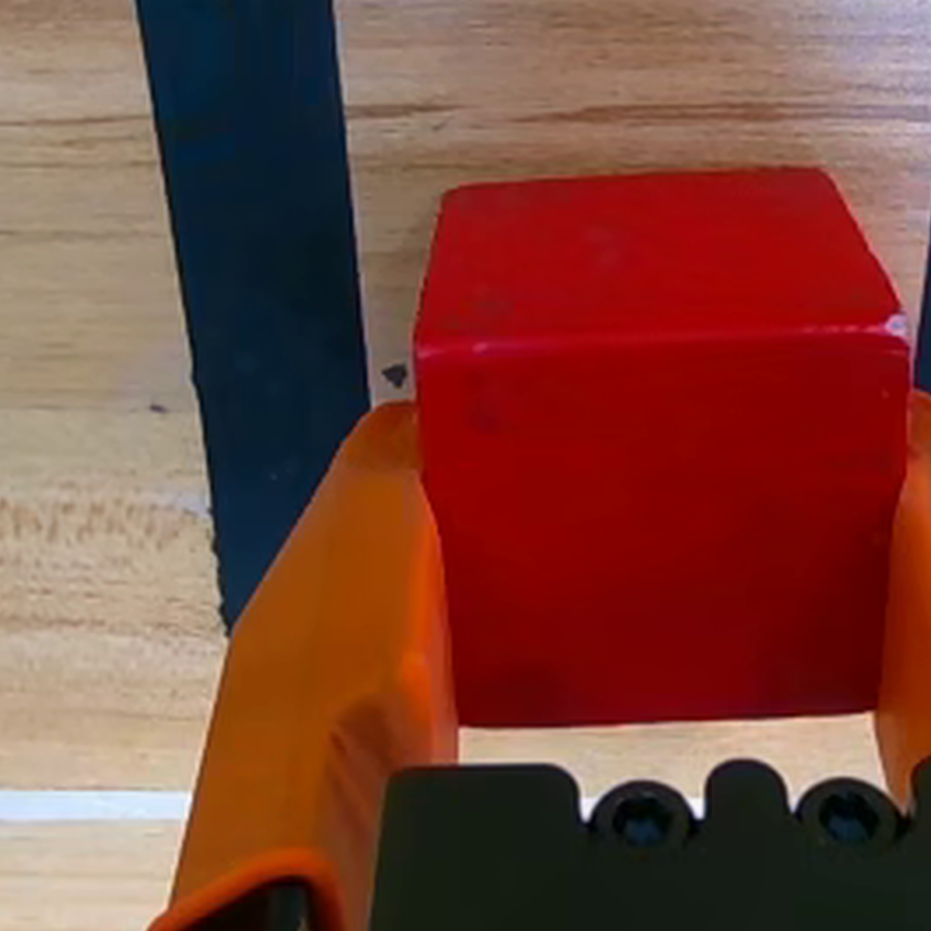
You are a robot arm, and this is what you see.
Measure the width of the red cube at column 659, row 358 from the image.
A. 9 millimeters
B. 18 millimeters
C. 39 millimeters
C
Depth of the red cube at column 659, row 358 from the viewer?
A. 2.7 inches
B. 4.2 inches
B
